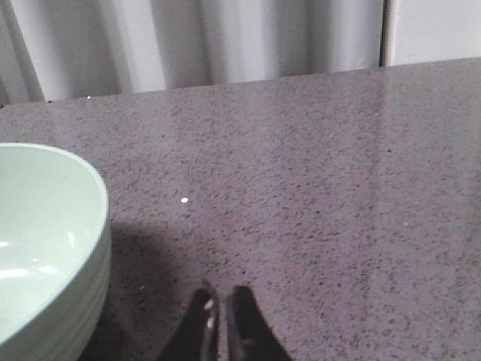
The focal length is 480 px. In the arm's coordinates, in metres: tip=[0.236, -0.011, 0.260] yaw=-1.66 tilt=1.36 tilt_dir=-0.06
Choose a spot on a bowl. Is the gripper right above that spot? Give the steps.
Bowl: pixel (3, 231)
Where the gripper would land: below the picture
Error right in the picture ≈ -0.162 m
Error up in the picture ≈ 0.190 m
Picture right, in the arm's axes = (cos(yaw), sin(yaw)) = (cos(-1.66), sin(-1.66)) = (-0.089, -0.996)
Picture up, in the arm's axes = (-sin(yaw), cos(yaw)) = (0.996, -0.089)
Move = error right × picture right + error up × picture up = -0.162 × (-0.089, -0.996) + 0.190 × (0.996, -0.089) = (0.204, 0.144) m
New position = tip + move = (0.236, -0.011) + (0.204, 0.144) = (0.440, 0.133) m
Distance to move = √(0.204² + 0.144²) = 0.250 m
Lined up (within 0.02 m)? 0.250 ≥ 0.02, so no
